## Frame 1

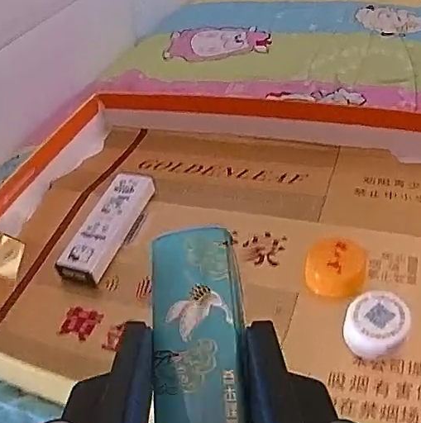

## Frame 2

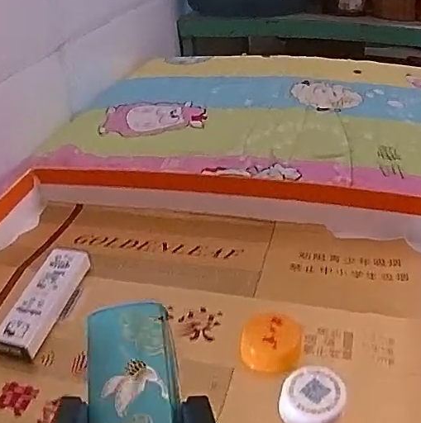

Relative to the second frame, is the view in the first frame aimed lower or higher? lower
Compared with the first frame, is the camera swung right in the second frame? yes
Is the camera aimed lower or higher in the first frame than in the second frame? lower
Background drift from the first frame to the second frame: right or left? left
